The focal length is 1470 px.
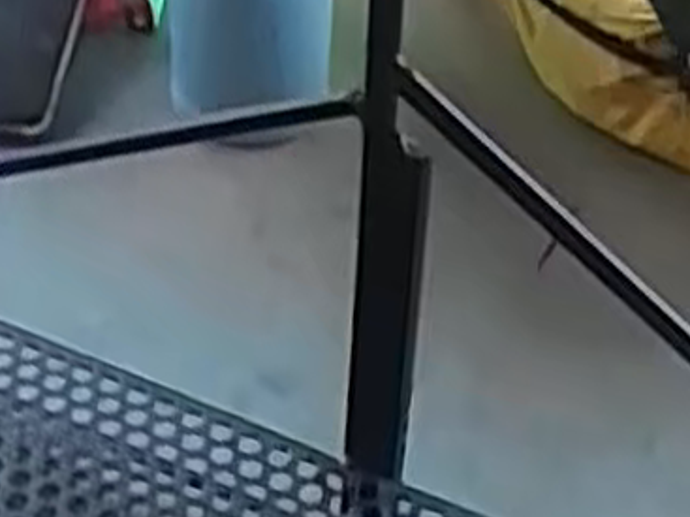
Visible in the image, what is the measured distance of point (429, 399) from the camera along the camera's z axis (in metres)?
0.704

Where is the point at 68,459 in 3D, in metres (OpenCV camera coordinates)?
(-0.095, 0.069, 0.518)

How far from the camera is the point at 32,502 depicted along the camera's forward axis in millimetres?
500

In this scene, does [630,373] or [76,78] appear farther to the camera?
[76,78]

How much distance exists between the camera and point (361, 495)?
0.513 meters

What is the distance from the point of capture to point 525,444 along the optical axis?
2.219 feet

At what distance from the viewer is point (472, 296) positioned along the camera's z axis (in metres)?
0.704

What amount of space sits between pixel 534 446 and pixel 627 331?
0.067m

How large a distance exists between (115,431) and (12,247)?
0.682 feet

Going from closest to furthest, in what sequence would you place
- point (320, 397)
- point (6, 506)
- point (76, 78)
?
1. point (6, 506)
2. point (320, 397)
3. point (76, 78)

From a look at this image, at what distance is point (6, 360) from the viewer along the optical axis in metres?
0.550

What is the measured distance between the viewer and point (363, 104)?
17.39 inches

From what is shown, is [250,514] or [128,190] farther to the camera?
[128,190]

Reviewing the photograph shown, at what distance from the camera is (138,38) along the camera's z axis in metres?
0.824

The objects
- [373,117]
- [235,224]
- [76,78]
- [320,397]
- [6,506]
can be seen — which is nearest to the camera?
[373,117]

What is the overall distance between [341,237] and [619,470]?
18.0 centimetres

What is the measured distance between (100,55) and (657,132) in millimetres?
310

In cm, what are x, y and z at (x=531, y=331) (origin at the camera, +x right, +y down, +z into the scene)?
(8.7, 3.4, 69.2)

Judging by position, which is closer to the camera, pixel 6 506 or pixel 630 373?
pixel 6 506

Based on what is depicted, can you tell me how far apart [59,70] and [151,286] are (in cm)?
14.7

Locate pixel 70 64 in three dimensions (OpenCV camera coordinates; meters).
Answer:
(-0.150, -0.106, 0.808)

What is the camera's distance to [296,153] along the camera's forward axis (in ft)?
2.532

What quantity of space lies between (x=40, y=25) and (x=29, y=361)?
30.4cm
